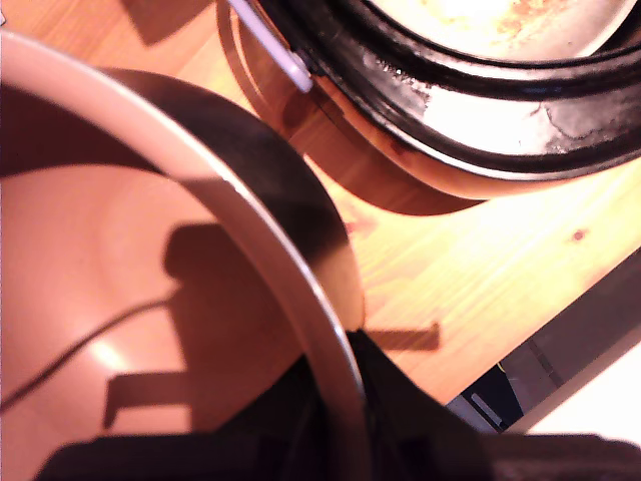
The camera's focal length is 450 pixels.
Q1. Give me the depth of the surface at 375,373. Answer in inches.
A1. 4.0

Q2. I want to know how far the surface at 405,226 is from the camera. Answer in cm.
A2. 30.7

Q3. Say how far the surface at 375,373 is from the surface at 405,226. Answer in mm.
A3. 213

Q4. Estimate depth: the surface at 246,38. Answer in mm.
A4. 306

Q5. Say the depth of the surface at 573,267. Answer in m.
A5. 0.296

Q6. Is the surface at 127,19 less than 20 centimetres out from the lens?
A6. no

